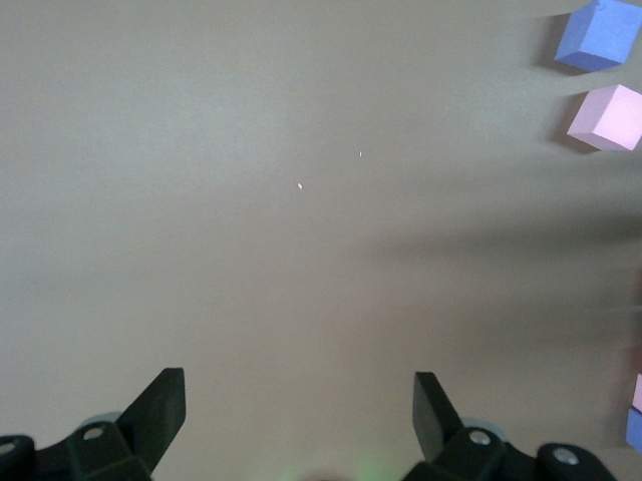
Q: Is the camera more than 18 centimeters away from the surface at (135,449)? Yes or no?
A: no
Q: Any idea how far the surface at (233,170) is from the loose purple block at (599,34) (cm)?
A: 50.4
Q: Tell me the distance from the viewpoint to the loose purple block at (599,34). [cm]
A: 47.1
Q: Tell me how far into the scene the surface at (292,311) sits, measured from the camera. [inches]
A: 24.7
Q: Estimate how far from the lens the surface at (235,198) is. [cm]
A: 58.6
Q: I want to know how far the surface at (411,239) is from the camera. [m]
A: 0.595
